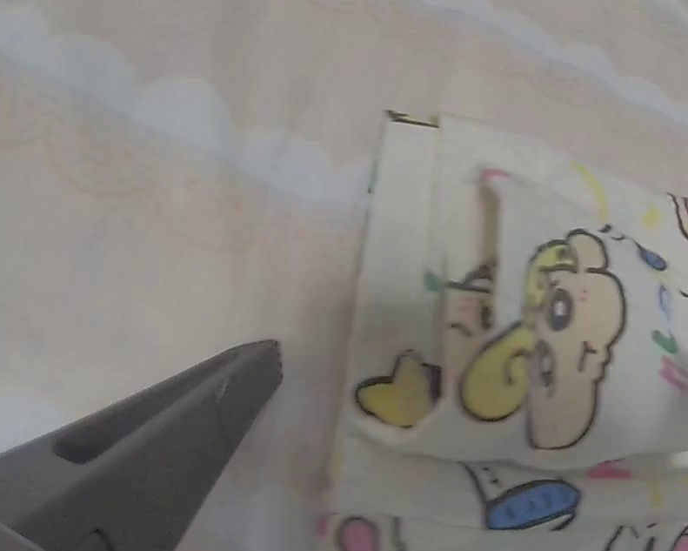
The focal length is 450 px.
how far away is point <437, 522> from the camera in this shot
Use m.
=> 0.082 m
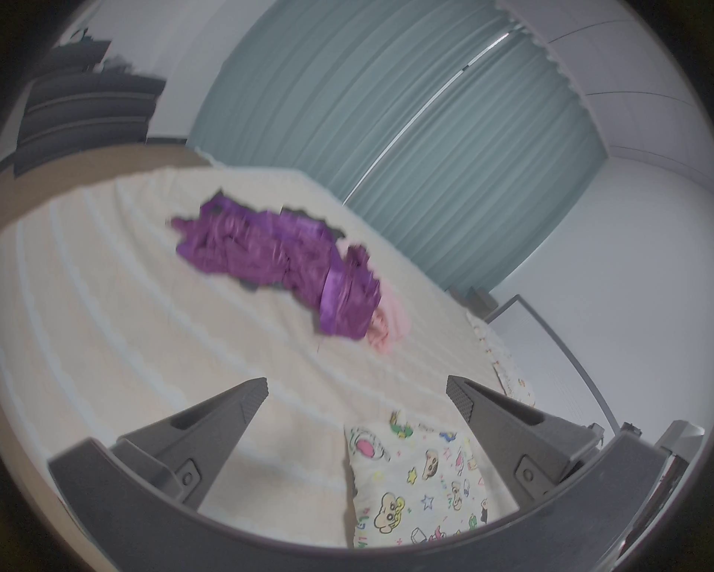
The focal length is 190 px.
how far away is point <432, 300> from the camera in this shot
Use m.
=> 0.996 m
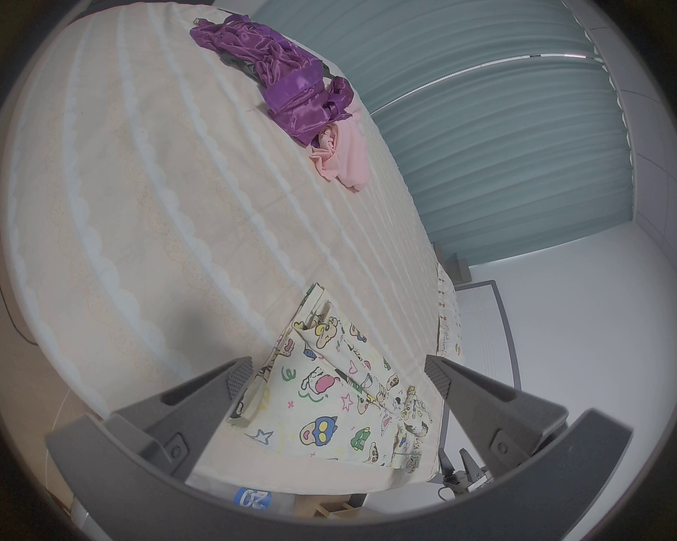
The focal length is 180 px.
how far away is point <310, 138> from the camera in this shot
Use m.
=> 0.289 m
